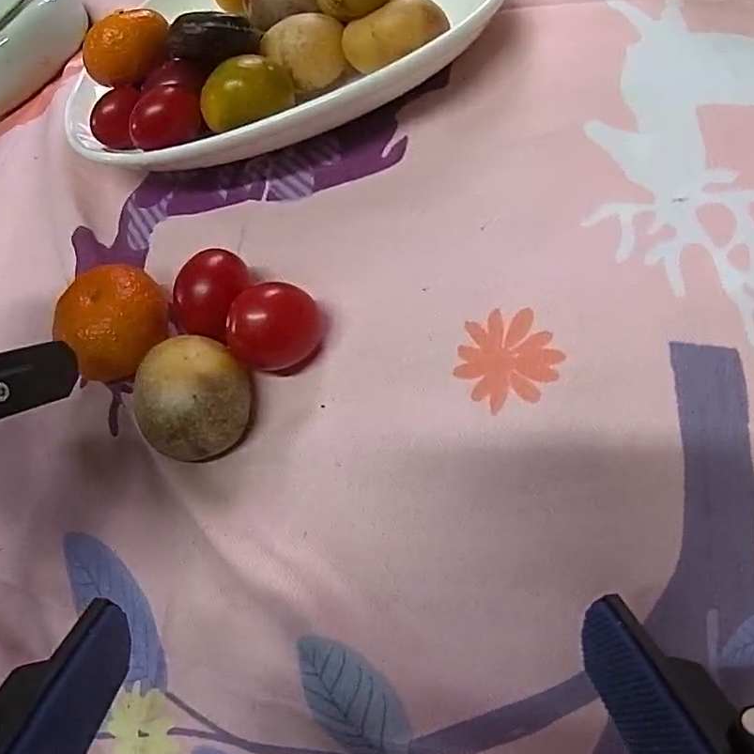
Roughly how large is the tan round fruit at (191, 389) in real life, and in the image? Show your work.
Real size ≈ 4.0 cm
Edges: (191, 335), (191, 461)
Apparent size = 461 − 335 = 126 px
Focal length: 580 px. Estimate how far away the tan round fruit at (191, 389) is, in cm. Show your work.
Depth = focal length × real size ÷ apparent size = 580 × 4.0 ÷ 126 = 18.4 cm
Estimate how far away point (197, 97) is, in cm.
20.5
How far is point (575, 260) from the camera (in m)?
0.17
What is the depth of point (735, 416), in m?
0.14
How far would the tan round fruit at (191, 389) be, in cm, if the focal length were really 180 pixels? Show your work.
Depth = focal length × real size ÷ apparent size = 180 × 4.0 ÷ 126 = 5.7 cm
